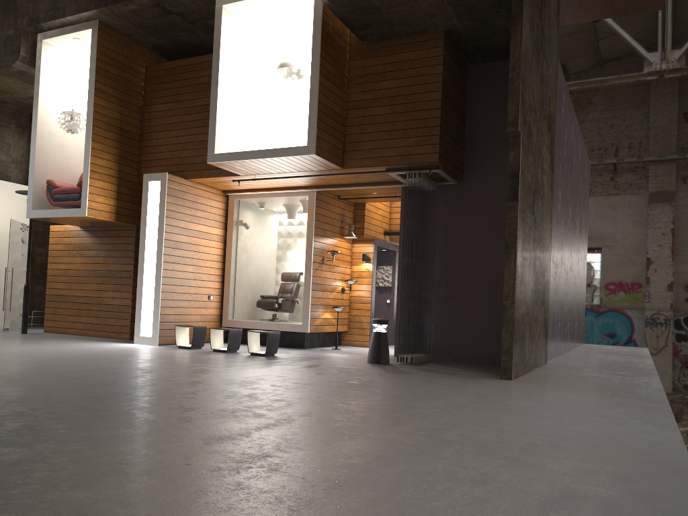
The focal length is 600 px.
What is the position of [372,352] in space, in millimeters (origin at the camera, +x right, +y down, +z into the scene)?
(437, 990, 9116)

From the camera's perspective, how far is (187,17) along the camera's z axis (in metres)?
10.4

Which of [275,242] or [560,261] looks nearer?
[560,261]

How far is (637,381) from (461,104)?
5.13 meters

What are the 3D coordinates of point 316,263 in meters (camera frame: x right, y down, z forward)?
(-0.53, -0.47, 11.36)

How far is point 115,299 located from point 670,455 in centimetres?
1025

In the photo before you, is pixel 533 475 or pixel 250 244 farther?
pixel 250 244

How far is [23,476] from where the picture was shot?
2787mm

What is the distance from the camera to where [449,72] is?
9.24 meters

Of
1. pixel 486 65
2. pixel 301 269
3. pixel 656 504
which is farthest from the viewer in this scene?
pixel 301 269

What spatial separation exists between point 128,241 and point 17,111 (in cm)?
522

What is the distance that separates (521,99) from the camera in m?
7.71

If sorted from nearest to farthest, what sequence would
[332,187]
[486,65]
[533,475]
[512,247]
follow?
[533,475] < [512,247] < [486,65] < [332,187]

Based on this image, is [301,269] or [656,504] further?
[301,269]

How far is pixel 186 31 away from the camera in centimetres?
1093

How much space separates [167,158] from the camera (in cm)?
1125

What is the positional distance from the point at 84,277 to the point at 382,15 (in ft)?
25.4

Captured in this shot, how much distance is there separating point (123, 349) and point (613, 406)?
723 centimetres

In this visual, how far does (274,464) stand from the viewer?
319cm

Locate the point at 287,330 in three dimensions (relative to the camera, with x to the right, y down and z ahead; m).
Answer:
(-1.07, 0.81, 11.37)

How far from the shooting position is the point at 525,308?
27.8 ft

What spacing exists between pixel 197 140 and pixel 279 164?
2.35 m

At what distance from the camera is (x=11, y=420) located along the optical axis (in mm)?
3944
